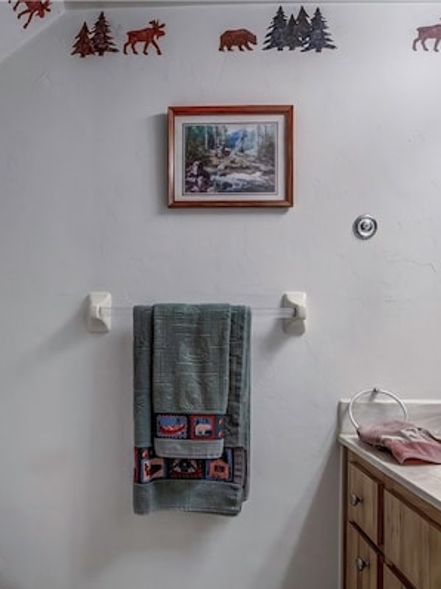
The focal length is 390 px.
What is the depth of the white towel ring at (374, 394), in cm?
124.6
